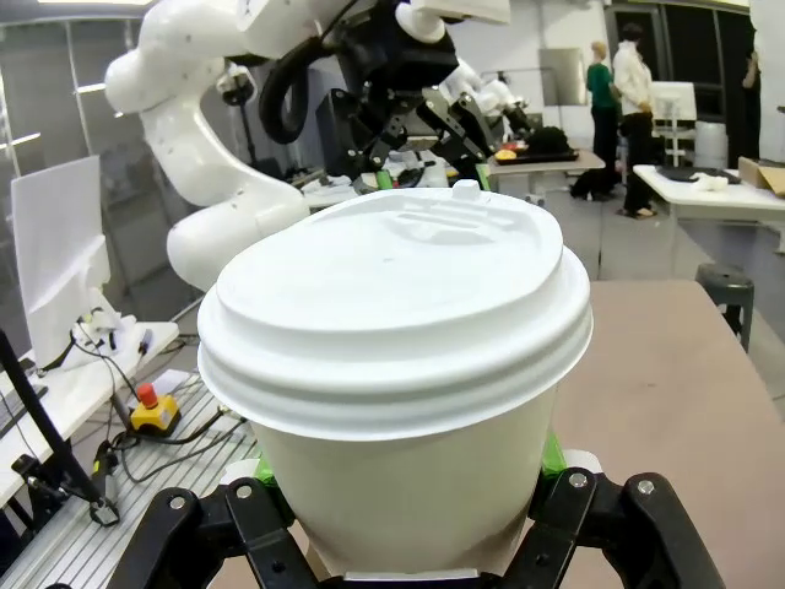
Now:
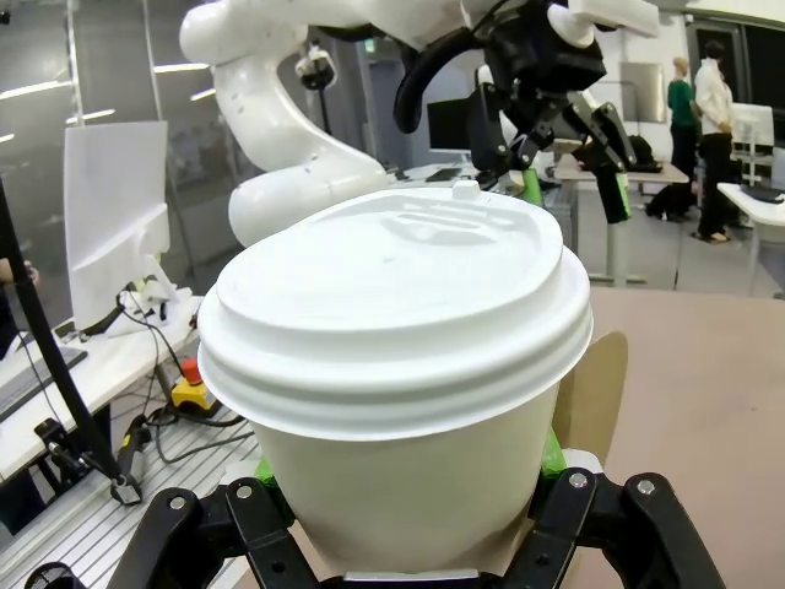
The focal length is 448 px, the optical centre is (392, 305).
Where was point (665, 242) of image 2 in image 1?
[587, 222]
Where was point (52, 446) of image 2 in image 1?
[30, 480]
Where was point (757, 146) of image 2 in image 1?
[679, 122]
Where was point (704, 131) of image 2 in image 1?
[624, 112]
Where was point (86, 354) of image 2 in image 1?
[46, 388]
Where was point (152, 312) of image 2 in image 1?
[102, 342]
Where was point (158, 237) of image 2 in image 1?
[101, 269]
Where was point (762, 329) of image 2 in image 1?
[663, 311]
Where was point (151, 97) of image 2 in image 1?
[77, 119]
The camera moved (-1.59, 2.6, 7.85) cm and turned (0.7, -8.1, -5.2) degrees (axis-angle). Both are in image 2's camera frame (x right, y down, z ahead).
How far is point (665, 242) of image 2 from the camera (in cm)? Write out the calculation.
Same point in image 1: (587, 222)
Lens distortion: too large to triangulate
Depth: about 342.6 cm
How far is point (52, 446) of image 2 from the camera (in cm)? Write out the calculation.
Same point in image 1: (30, 480)
Lens distortion: too large to triangulate
Depth: about 54.2 cm
